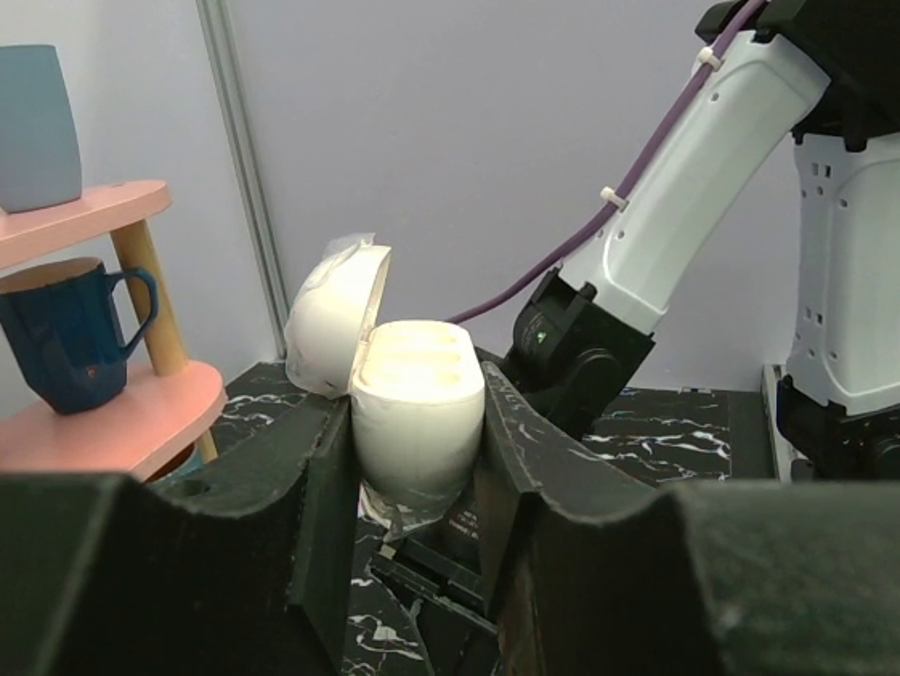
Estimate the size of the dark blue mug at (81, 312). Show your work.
True span ≈ 11.5 cm
Opposite edges: (59, 262), (118, 394)
Span in pixels = sqrt((118 - 59)^2 + (394 - 262)^2) = 145 px
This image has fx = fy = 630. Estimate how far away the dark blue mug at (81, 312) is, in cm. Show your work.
Distance from the camera = focal length * true span / span in pixels = 630 * 11.5 / 145 = 50.0 cm
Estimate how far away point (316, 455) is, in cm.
8.8
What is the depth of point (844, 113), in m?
0.36
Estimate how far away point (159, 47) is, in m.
0.84
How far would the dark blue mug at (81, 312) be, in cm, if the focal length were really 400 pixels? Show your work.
Distance from the camera = focal length * true span / span in pixels = 400 * 11.5 / 145 = 31.7 cm
